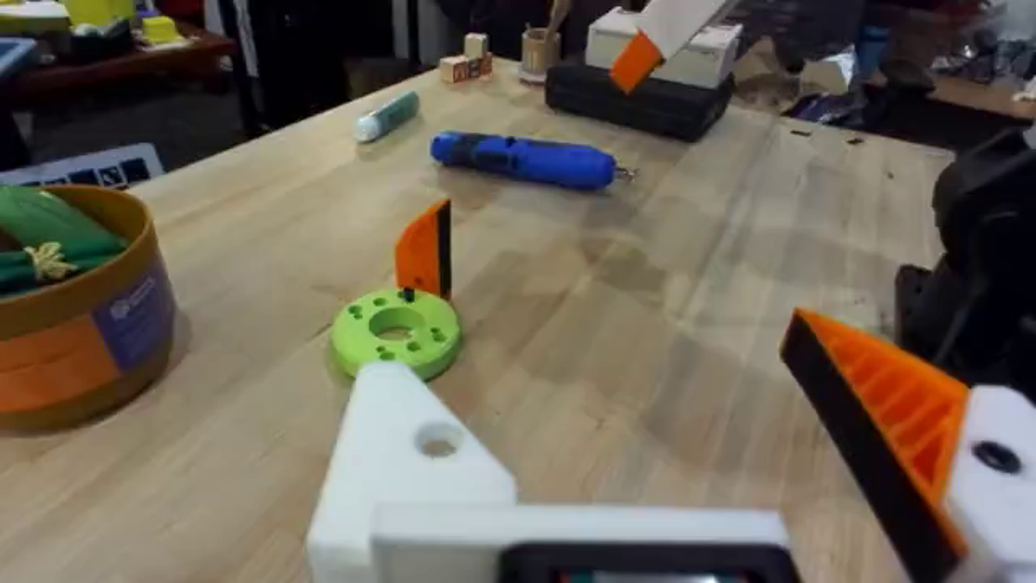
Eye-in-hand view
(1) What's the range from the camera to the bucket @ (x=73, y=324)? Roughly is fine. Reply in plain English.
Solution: The bucket @ (x=73, y=324) appears at a camera distance of 32 cm.
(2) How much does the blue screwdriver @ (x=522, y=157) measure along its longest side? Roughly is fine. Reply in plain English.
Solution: The true length of the blue screwdriver @ (x=522, y=157), not its pixel size, is 21 cm.
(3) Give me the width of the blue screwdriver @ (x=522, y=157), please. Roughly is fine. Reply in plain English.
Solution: The span of the blue screwdriver @ (x=522, y=157) from edge to edge is 5 cm.
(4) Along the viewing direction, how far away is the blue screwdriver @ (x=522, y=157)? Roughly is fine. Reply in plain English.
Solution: In this image, the depth of the blue screwdriver @ (x=522, y=157) is roughly 63 cm.
